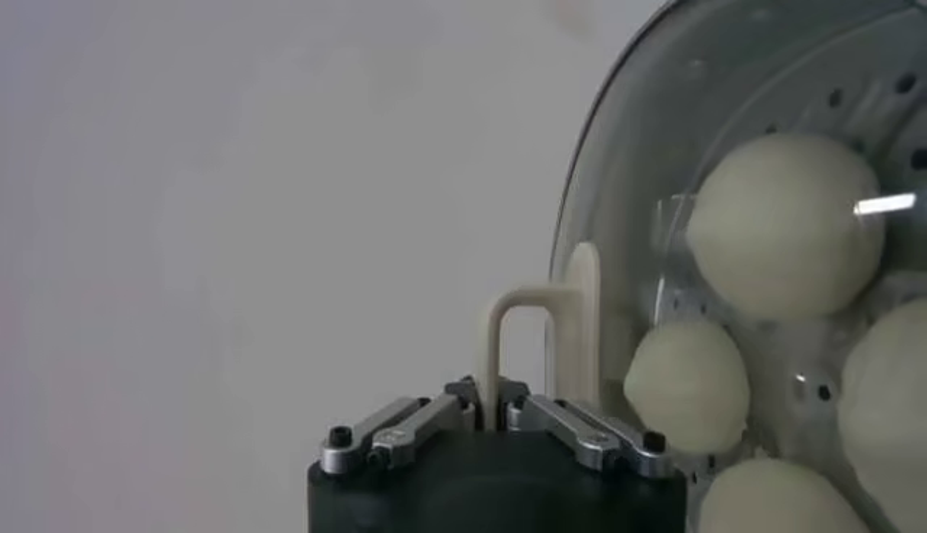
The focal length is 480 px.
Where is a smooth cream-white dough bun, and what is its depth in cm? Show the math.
Position in the image: (687, 387)
Edge pixels: (687, 322), (687, 451)
Size in pixels = 451 - 322 = 129 px
Real size ~ 7.1 cm
Distance = focal length * real size / size in pixels = 480 * 7.1 / 129 = 26.4 cm
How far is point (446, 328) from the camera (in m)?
0.501
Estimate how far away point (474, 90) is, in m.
0.499
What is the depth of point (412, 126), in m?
0.495
